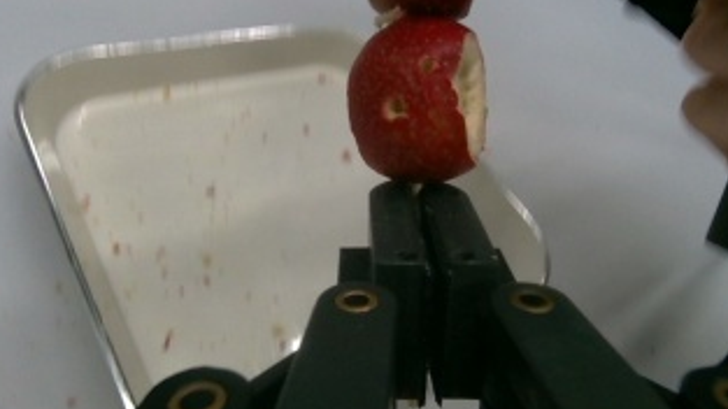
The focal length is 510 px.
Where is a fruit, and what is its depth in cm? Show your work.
Pixel: (417, 98)
Edges: (416, 17), (416, 182)
Size in pixels = 182 - 17 = 165 px
True size ≈ 3.0 cm
Distance from the camera = focal length · true size / size in pixels = 510 · 3.0 / 165 = 9.3 cm
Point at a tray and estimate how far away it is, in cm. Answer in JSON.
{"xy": [208, 177], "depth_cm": 17.9}
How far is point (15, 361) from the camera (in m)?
0.128
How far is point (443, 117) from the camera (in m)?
0.089
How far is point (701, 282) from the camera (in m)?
0.236
